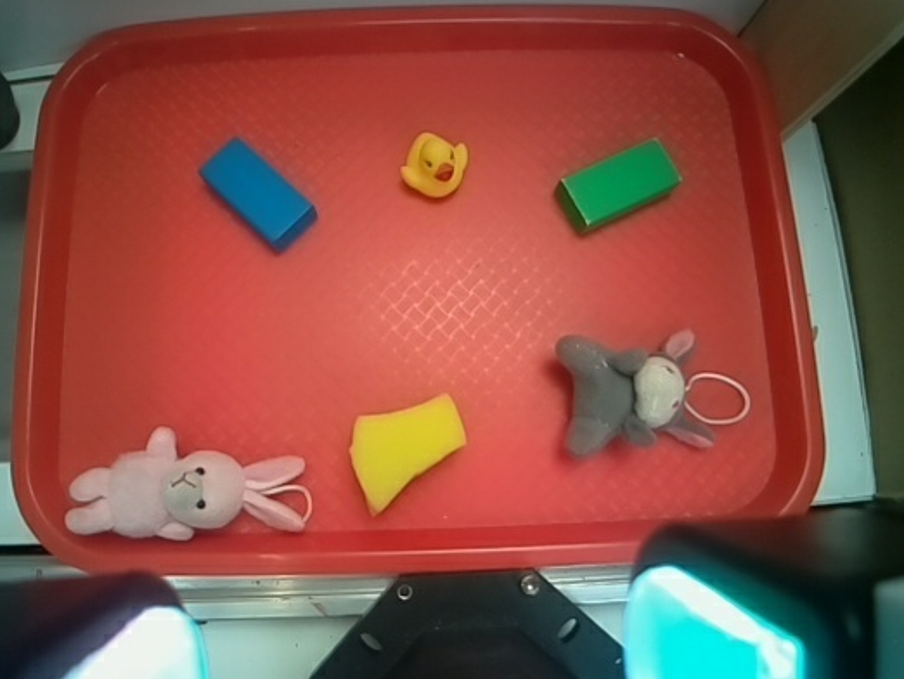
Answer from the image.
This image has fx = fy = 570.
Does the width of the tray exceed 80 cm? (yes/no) no
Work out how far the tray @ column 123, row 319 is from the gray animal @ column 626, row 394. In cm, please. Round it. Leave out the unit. 26
